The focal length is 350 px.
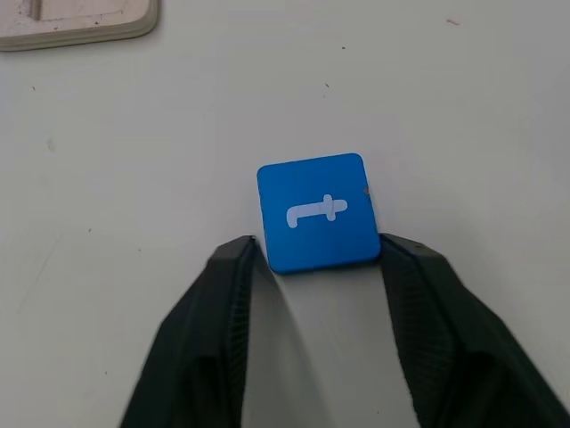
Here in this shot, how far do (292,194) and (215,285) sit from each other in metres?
0.04

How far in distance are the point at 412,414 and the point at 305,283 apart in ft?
0.14

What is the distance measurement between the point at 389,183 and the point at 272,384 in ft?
0.22

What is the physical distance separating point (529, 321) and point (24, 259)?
150mm

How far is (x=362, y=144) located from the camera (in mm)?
111

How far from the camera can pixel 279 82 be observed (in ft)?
0.39

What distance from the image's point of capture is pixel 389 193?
0.11 meters

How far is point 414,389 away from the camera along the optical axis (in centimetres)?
7.5

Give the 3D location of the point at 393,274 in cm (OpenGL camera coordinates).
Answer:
(2.9, -1.5, -9.0)

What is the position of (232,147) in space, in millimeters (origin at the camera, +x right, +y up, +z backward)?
(-15, 21, -111)

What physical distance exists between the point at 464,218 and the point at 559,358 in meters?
0.04

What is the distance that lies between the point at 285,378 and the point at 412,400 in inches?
1.29

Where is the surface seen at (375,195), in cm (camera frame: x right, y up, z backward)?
(2.9, 0.6, -10.6)

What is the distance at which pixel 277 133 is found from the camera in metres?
0.11

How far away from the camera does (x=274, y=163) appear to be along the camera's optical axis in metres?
0.11

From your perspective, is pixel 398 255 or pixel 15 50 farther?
pixel 15 50

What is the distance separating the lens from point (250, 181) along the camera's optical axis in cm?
10.7

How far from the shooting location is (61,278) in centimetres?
10.6

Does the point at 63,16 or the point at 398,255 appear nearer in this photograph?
the point at 398,255

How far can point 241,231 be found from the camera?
0.10 meters
